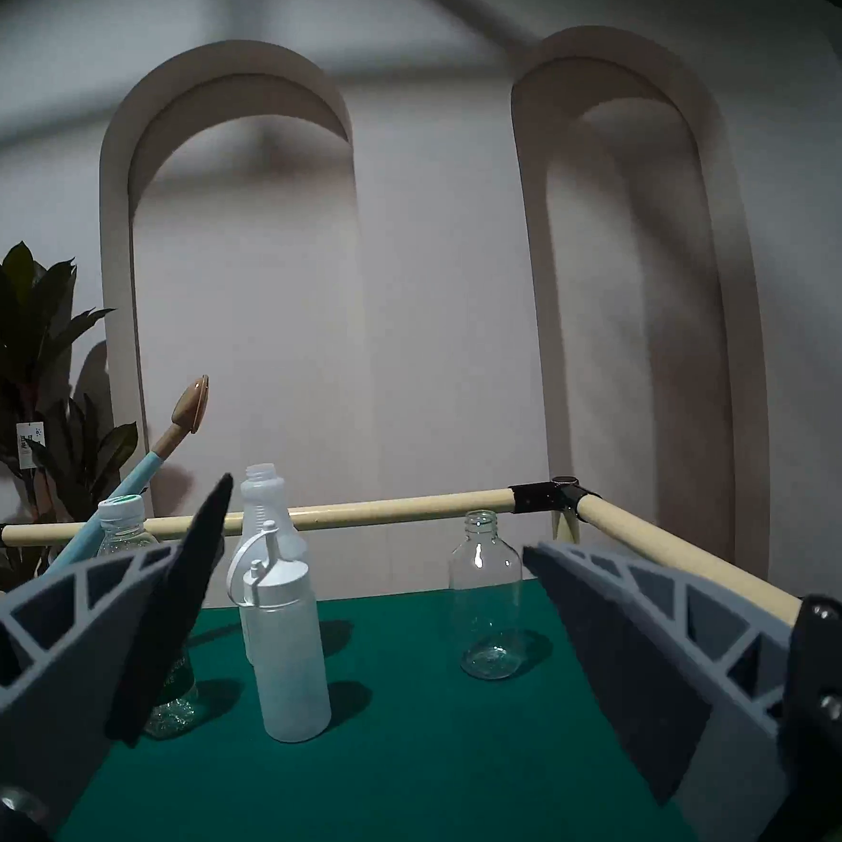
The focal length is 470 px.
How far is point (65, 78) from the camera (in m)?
1.309
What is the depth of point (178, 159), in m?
1.520
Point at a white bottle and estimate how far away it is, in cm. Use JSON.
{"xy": [277, 608], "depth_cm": 31.0}
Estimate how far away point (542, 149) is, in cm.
155.0
